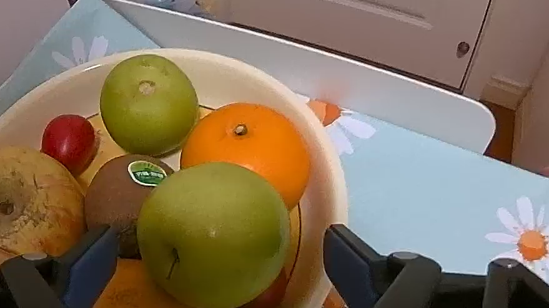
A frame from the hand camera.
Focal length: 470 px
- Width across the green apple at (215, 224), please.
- 2.1 inches
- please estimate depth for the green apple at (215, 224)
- 5.8 inches
